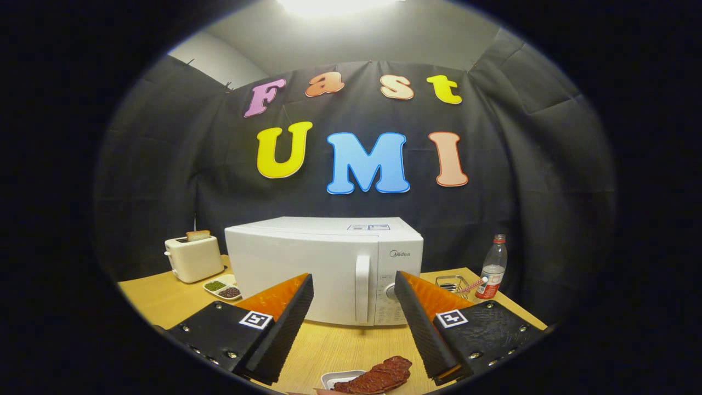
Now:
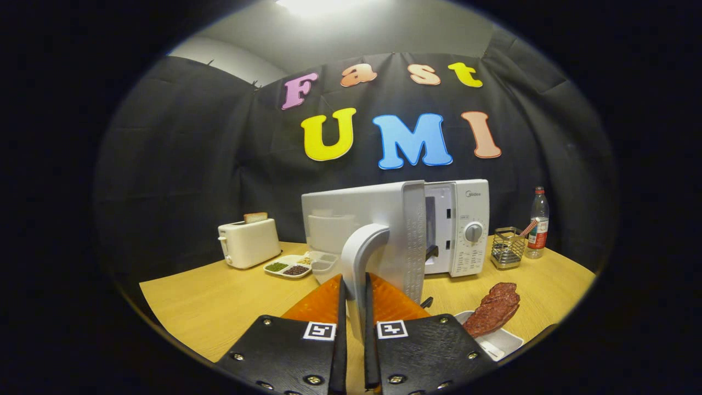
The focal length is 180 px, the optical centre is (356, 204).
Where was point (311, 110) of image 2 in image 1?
[270, 120]
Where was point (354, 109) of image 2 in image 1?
[311, 124]
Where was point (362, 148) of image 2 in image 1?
[314, 168]
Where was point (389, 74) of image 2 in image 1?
[358, 85]
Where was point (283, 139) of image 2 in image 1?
[239, 150]
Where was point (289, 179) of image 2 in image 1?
[241, 192]
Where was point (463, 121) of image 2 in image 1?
[430, 143]
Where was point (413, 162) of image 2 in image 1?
[365, 188]
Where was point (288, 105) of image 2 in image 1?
[250, 112]
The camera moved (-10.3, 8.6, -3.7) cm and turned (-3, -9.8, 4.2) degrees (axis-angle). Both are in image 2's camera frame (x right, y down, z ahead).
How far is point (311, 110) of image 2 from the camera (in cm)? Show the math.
Match in image 1: (270, 120)
Lens distortion: too large to triangulate
Depth by eye: about 87.8 cm
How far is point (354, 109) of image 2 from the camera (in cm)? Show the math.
Match in image 1: (311, 124)
Lens distortion: too large to triangulate
Depth by eye: about 81.1 cm
